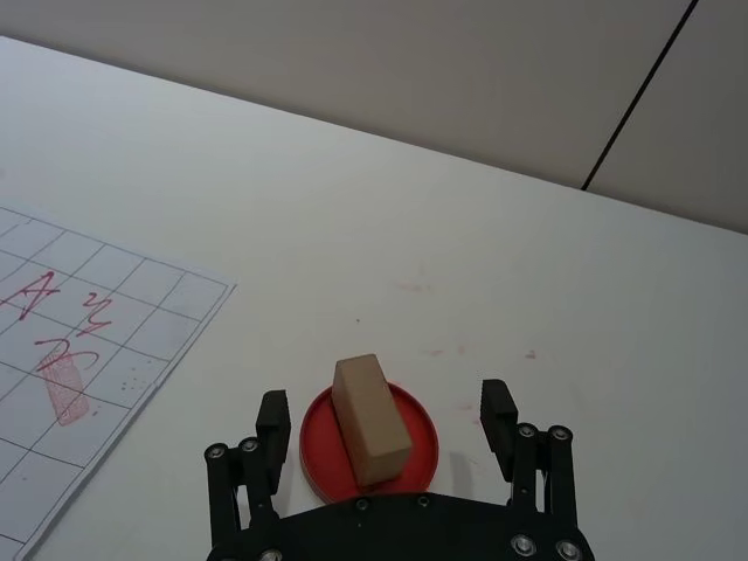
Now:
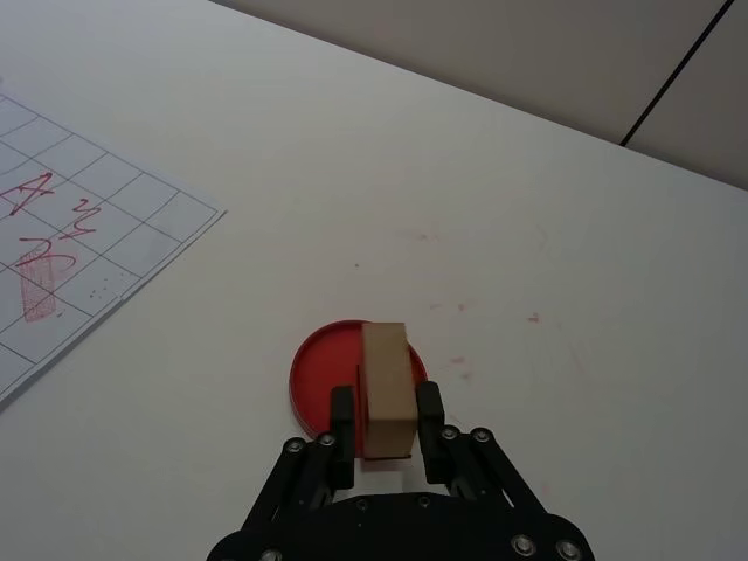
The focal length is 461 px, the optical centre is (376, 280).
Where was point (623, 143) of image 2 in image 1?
[584, 187]
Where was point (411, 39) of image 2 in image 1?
[381, 109]
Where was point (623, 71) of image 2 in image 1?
[575, 125]
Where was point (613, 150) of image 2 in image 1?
[577, 195]
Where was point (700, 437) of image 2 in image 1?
[704, 458]
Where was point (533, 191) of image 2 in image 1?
[512, 237]
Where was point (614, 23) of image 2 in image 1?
[562, 85]
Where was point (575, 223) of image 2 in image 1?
[555, 264]
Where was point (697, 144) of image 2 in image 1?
[649, 184]
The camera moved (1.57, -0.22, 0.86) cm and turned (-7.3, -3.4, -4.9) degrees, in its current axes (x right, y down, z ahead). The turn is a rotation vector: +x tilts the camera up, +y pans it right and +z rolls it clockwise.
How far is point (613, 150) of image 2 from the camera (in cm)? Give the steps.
Match in image 1: (577, 195)
Lens distortion: small
Corrected for the turn = (577, 195) rotated by (7.3, 3.4, 4.9) degrees = (627, 149)
Disparity in x = 627 - 613 = 14 px
Pixels from centre = 627 - 376 = 251 px
Depth = (focal length · move right - pixels from centre · move ahead) / disparity = (461 · 1.57 - 251 · 0.86) / 14 = (723.77 - 215.86) / 14 = 507.91 / 14 = 36.3 cm
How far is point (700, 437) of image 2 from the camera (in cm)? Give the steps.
Match in image 1: (704, 458)
Lens distortion: small
Corrected for the turn = (704, 458) rotated by (7.3, 3.4, 4.9) degrees = (717, 427)
Disparity in x = 717 - 700 = 17 px
Pixels from centre = 717 - 376 = 341 px
Depth = (focal length · move right - pixels from centre · move ahead) / disparity = (461 · 1.57 - 341 · 0.86) / 17 = (723.77 - 293.26) / 17 = 430.51 / 17 = 25.3 cm
